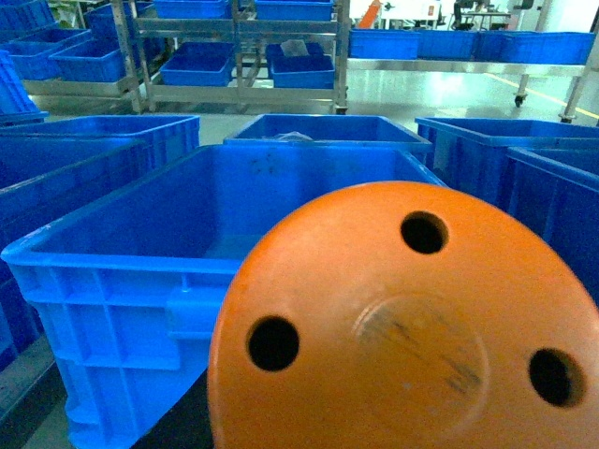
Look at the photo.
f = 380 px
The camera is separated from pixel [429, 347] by 65 mm.
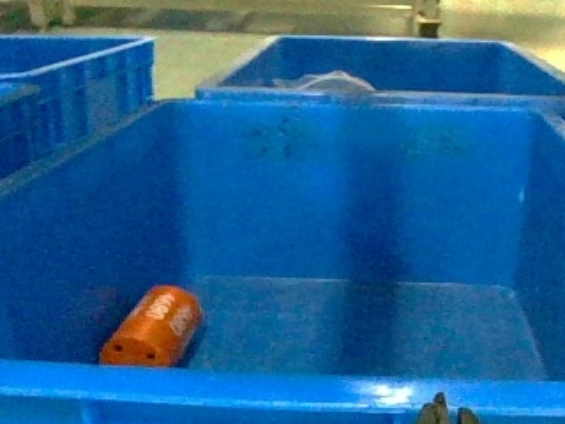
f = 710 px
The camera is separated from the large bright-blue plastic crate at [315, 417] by 183 mm.
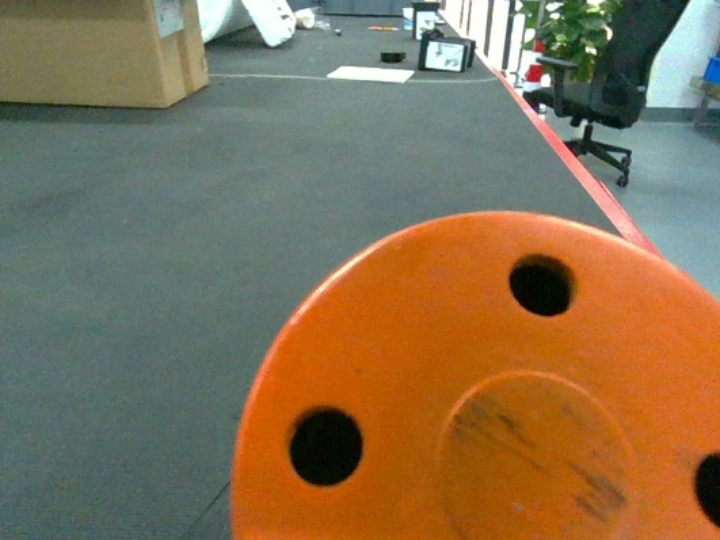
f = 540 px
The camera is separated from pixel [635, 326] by 75 mm.
